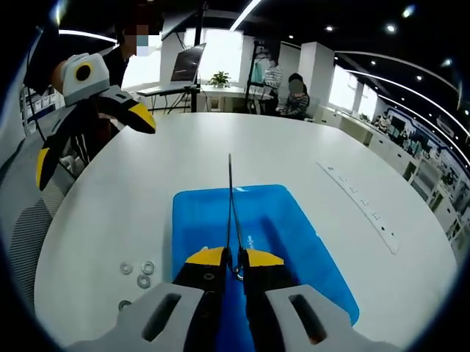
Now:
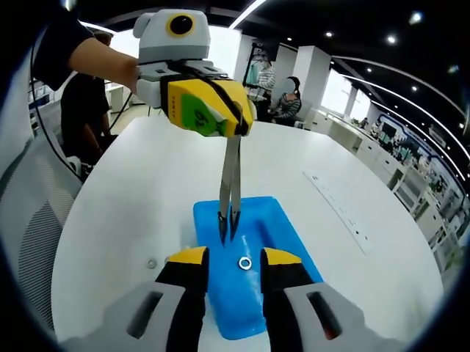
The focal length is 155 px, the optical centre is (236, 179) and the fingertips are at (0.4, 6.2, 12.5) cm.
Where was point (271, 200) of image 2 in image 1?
[280, 189]
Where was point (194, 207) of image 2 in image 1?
[178, 197]
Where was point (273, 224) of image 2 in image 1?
[284, 215]
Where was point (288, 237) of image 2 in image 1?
[303, 233]
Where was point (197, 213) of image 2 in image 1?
[181, 203]
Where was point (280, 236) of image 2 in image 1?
[294, 232]
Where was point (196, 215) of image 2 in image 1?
[176, 206]
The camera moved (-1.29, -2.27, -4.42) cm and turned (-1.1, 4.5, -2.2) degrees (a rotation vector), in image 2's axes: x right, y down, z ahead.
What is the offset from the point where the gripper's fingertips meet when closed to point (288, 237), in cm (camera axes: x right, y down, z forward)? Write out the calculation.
Same point in image 1: (303, 233)
Lens distortion: too large to triangulate
Depth by eye ≈ 18.9 cm
Right of the camera ≈ 7.0 cm
Down from the camera ≈ 7.9 cm
Offset = (right, down, depth) − fingertips = (7.0, 7.9, 18.9) − (0.4, 6.2, 12.5) = (6.6, 1.7, 6.4) cm
Would closing now pinch that exact spot? no
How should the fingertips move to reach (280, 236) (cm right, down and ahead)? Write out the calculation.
Same point in image 1: (294, 232)
Lens distortion: small
Without the rotation = (294, 232) rotated by (1.1, -4.5, 2.2) degrees = (278, 229)
Parallax in y = 229 − 236 = -7 px, too small to triangulate
Depth by eye ≈ 20.3 cm
Right of the camera ≈ 6.4 cm
Down from the camera ≈ 8.2 cm
Offset = (right, down, depth) − fingertips = (6.4, 8.2, 20.3) − (0.4, 6.2, 12.5) = (6.0, 2.0, 7.8) cm
Would closing now pinch that exact spot? no
